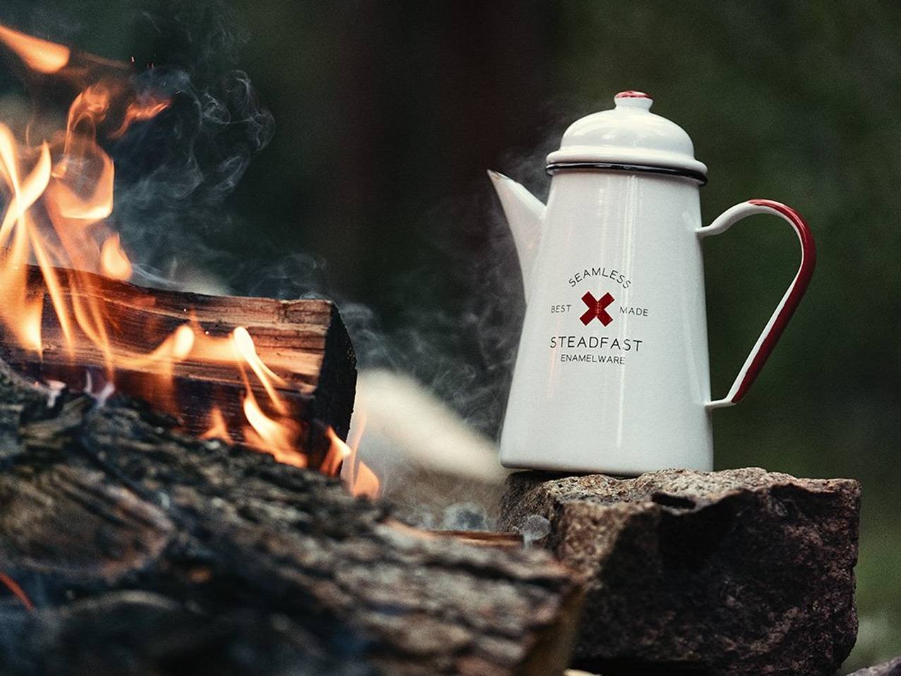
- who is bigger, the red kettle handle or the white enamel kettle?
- the white enamel kettle
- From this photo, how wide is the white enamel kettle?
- 15.3 cm
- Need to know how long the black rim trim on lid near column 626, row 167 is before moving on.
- 9.1 cm
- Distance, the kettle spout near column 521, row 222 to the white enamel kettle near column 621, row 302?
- 10.0 cm
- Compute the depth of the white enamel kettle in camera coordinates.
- 101.6 cm
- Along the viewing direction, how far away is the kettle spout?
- 108.2 cm
